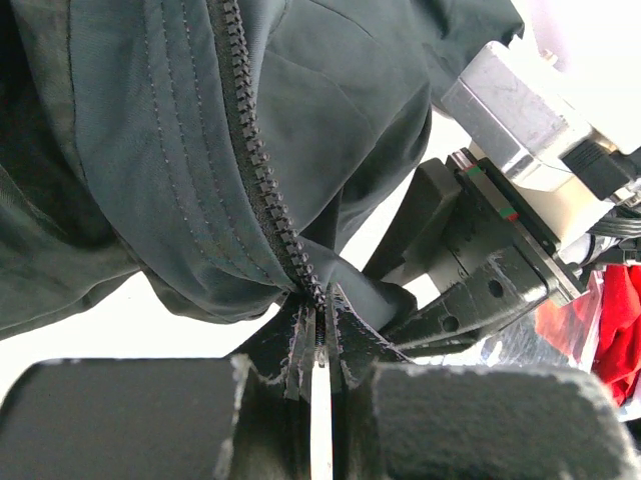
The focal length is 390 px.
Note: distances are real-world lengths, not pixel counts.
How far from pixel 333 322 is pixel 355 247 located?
247 mm

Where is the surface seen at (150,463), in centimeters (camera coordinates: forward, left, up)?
(3.0, 1.3, -1.7)

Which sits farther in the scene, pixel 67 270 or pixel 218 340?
pixel 218 340

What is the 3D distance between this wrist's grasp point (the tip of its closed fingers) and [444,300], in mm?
63

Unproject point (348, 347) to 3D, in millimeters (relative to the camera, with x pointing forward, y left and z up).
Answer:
(83, -6, -22)

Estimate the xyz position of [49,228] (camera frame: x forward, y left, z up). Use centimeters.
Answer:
(16.6, 11.6, 0.7)

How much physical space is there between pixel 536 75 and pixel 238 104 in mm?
87

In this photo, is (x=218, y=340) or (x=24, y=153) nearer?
(x=24, y=153)

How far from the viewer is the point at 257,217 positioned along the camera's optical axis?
0.117m

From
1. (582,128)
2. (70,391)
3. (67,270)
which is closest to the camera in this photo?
(70,391)

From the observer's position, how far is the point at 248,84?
11.2cm

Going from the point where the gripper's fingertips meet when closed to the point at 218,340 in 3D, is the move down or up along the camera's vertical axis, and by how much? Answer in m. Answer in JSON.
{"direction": "down", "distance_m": 0.047}

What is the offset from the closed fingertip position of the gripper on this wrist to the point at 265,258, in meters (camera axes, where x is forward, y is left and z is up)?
(-0.028, 0.017, 0.014)

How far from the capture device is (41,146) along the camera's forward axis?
6.24 inches

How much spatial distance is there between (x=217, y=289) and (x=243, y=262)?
2.7cm

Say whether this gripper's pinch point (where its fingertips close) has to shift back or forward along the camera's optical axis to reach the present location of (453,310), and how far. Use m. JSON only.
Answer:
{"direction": "forward", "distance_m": 0.025}

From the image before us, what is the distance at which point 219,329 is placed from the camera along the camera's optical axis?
26.2cm

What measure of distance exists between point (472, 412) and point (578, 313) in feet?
3.051

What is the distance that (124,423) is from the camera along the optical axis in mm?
30

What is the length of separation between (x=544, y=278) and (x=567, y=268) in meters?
0.015

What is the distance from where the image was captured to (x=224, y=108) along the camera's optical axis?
11.2cm

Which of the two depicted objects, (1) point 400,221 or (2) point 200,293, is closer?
(2) point 200,293

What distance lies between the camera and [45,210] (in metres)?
0.164

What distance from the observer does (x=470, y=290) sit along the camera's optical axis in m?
0.167

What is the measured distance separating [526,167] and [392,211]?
0.257 m

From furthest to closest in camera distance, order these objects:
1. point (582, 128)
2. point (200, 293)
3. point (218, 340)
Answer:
point (218, 340)
point (200, 293)
point (582, 128)

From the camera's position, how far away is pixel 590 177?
11.5 cm
